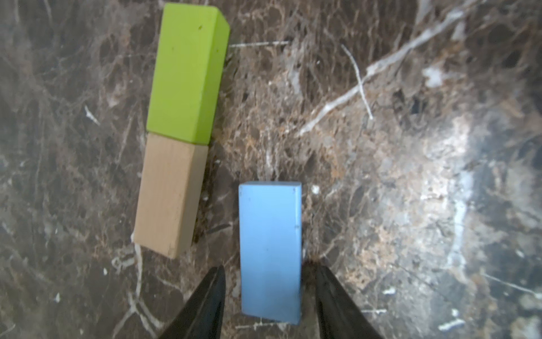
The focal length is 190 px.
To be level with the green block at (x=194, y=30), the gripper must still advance five centimetres.
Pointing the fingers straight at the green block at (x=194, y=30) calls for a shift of four centimetres to the left and ten centimetres up.
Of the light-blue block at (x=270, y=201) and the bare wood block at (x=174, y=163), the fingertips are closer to the light-blue block.
